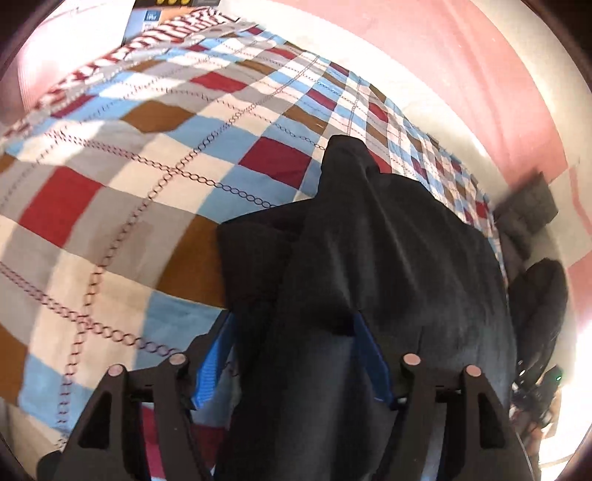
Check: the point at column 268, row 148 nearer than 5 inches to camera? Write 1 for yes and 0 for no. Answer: 0
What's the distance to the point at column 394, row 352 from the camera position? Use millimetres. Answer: Close to 77 millimetres.
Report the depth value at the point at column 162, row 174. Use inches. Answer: Roughly 6.6 inches.
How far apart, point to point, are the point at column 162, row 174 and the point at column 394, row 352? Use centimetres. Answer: Somewhere around 20.8 centimetres.
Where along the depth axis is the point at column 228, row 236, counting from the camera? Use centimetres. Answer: Around 16.5 centimetres.
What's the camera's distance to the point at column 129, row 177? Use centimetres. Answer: Maybe 15.0 centimetres.
